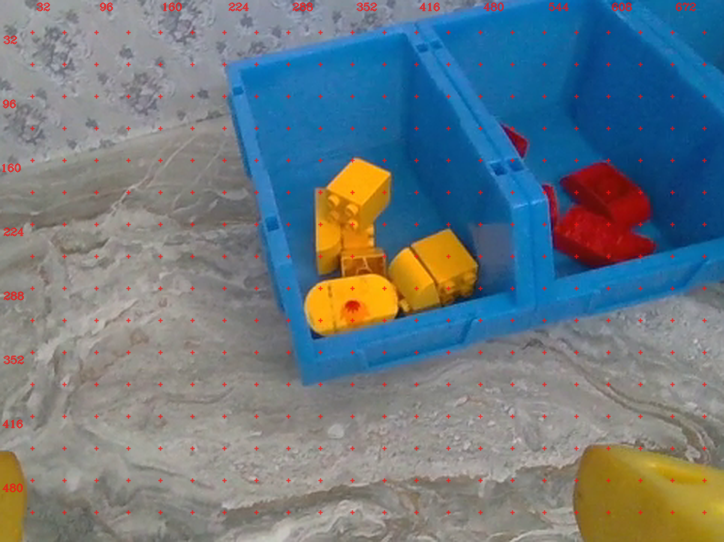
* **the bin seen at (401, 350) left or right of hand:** right
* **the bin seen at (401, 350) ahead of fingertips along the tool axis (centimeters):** 25
